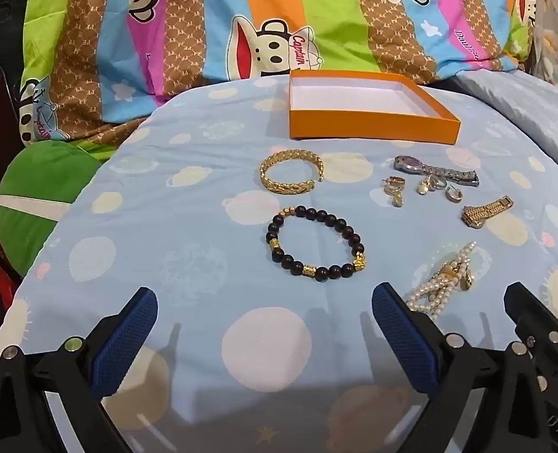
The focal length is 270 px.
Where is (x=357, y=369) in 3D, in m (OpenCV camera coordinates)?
(0.041, 0.074, 0.118)

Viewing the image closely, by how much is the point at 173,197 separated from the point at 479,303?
0.254 m

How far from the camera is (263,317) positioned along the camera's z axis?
143mm

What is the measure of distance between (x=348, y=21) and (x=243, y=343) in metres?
0.652

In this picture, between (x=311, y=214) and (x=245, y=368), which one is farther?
(x=311, y=214)

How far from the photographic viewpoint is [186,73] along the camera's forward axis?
500mm

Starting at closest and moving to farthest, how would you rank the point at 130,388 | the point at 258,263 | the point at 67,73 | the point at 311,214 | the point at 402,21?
the point at 130,388 < the point at 258,263 < the point at 311,214 < the point at 67,73 < the point at 402,21

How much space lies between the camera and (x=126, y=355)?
76 mm

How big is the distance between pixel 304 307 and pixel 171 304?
0.080m

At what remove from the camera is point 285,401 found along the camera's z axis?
0.110 metres

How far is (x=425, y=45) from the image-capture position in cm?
47.1

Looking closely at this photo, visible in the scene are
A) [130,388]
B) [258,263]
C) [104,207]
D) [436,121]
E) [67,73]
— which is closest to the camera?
[130,388]

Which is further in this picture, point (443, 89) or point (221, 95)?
point (443, 89)

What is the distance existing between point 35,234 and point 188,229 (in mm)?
386

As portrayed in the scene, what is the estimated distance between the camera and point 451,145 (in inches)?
10.29

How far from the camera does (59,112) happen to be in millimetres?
379

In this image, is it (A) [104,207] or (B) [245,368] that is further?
(A) [104,207]

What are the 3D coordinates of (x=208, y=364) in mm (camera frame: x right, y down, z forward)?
(-36, 74, 125)

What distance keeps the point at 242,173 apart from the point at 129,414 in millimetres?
211

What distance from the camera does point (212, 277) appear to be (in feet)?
0.536

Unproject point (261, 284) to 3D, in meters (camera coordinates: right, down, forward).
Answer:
(-0.010, 0.035, 0.159)

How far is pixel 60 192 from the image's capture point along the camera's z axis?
1.162 feet

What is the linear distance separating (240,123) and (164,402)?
1.010ft
